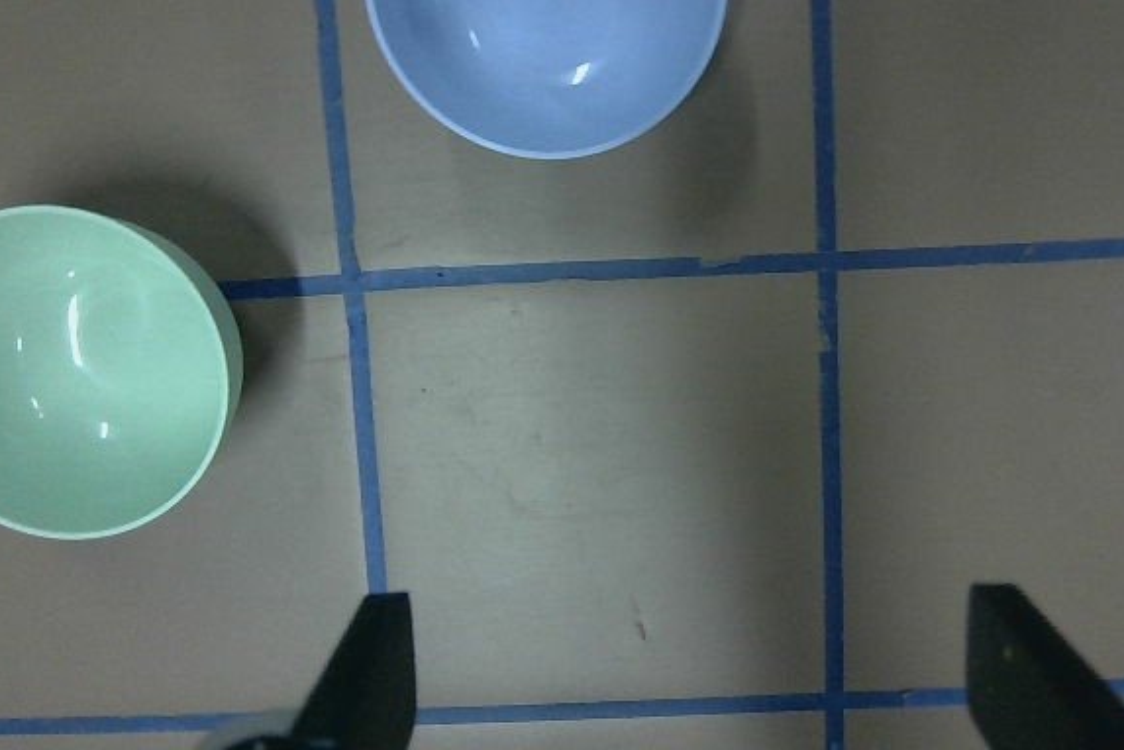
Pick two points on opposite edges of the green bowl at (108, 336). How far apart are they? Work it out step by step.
Actual size: about 14.2 cm
Edges: (110, 220), (110, 535)
Size in pixels = 535 - 220 = 315 px
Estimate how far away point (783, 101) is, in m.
0.453
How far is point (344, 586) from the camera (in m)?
0.483
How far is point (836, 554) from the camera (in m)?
0.483
